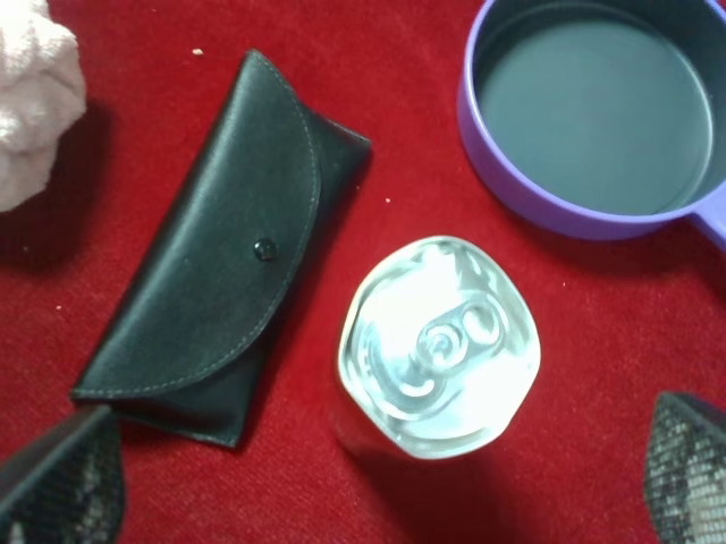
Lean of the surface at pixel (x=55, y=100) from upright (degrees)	13
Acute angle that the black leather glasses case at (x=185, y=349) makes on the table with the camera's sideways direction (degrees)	68
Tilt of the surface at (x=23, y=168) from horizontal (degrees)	89
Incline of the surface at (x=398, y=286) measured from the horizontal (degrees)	11
